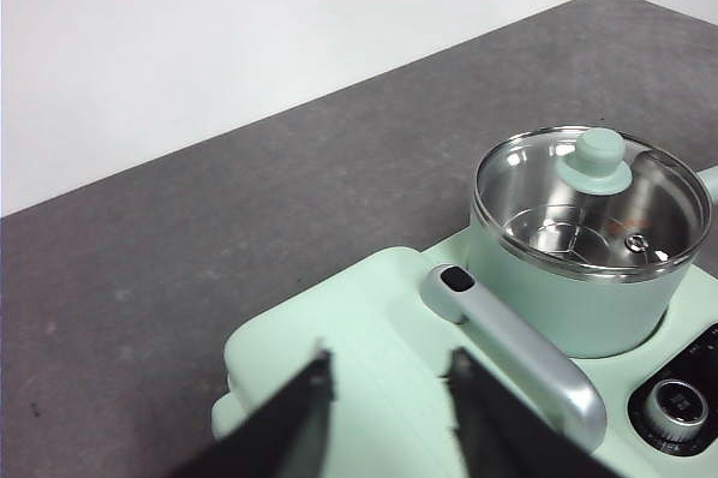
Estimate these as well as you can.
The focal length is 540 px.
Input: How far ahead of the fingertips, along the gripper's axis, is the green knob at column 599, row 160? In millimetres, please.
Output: 241
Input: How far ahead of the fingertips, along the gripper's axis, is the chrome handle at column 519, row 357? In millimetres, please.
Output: 160
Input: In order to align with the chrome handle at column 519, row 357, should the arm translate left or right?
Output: right
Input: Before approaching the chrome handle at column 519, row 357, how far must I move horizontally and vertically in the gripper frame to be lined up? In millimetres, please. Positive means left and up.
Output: (-70, -102)
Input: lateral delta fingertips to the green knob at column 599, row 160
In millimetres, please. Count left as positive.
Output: -131
